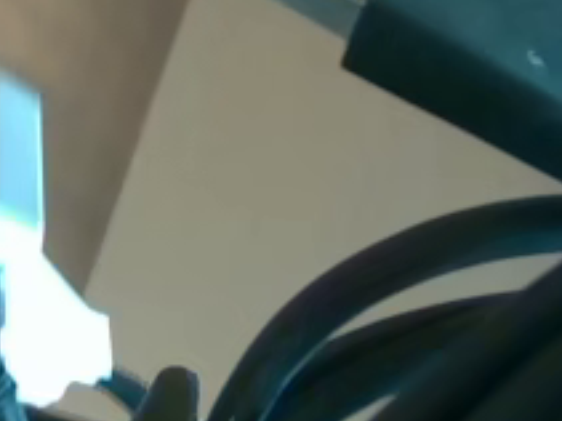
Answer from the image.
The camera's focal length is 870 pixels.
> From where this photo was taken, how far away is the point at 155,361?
0.935 metres
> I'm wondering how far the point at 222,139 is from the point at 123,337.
0.238 metres
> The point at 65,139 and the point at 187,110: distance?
0.218 metres
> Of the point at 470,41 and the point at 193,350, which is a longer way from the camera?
the point at 193,350
